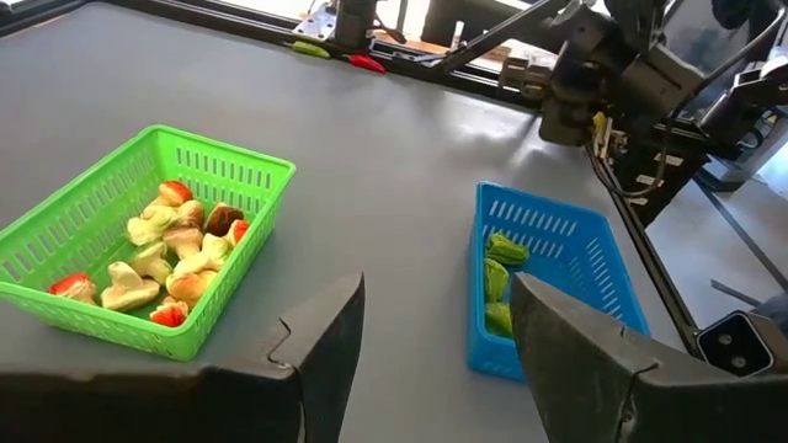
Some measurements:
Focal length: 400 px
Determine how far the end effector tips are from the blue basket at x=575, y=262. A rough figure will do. around 28 cm
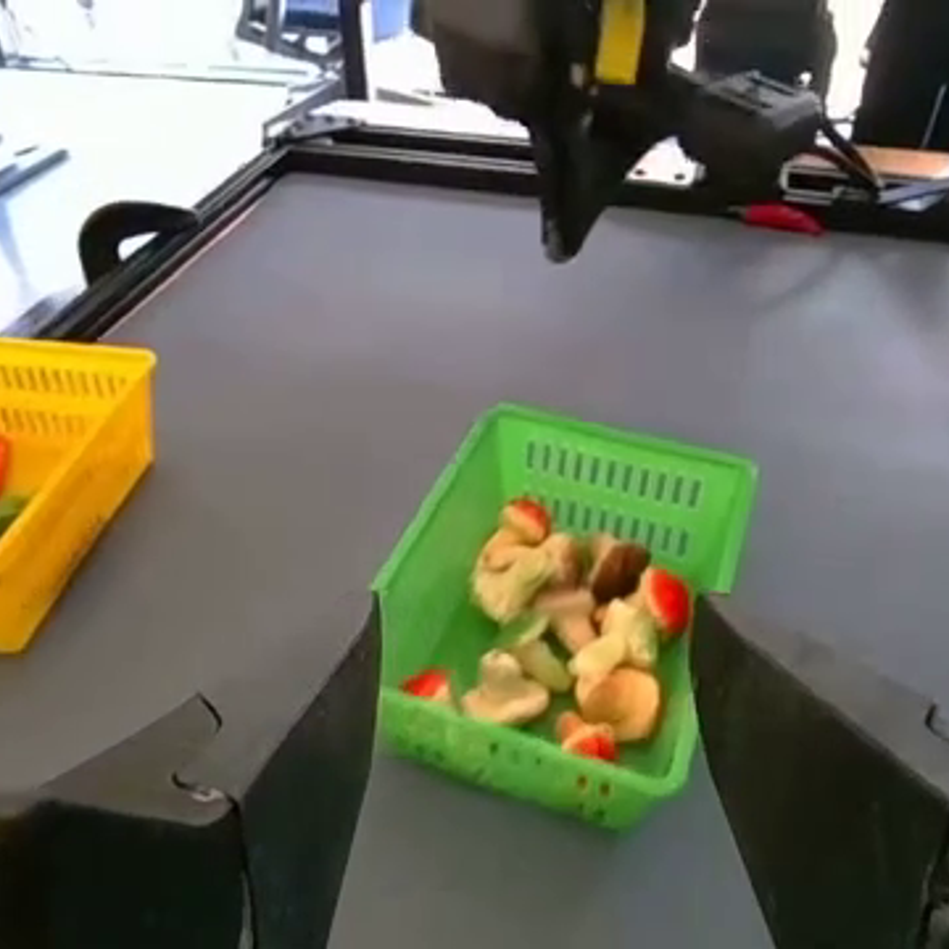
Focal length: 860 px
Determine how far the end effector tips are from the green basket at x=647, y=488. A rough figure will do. around 25 cm
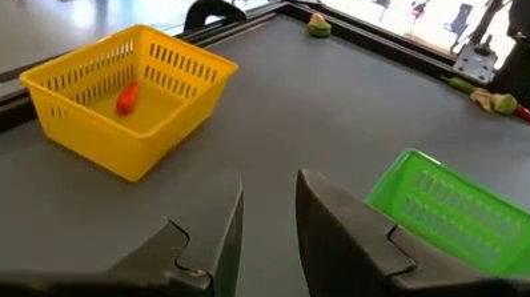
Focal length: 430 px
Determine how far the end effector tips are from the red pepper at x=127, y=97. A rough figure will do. around 31 cm
